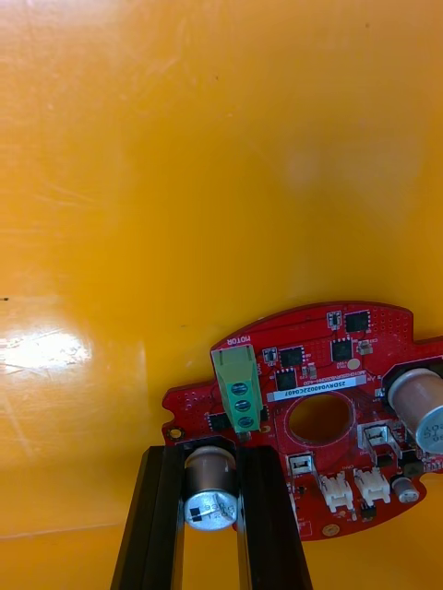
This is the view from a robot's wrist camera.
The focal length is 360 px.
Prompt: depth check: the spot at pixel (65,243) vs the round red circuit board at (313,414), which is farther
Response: the round red circuit board at (313,414)

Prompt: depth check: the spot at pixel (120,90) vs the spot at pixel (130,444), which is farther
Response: the spot at pixel (130,444)

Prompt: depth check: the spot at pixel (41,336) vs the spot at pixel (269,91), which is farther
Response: the spot at pixel (41,336)

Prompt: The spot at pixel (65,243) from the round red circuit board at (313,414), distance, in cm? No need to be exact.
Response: 8 centimeters

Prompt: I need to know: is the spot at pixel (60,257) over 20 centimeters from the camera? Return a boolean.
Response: false

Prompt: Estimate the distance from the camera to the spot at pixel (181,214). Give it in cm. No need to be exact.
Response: 8 centimeters

